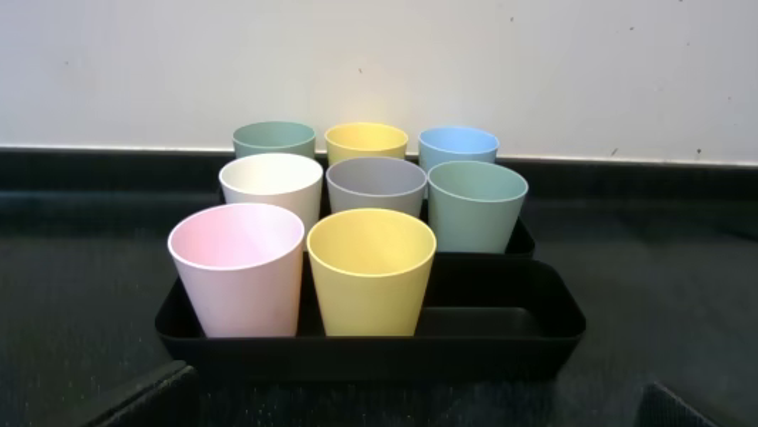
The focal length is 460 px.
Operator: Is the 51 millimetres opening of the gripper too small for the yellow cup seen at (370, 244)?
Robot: Yes
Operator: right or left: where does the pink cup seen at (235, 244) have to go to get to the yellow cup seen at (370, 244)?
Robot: right
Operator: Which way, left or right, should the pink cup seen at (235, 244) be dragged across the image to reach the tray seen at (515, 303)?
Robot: right
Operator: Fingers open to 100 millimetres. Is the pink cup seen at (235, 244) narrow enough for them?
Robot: Yes
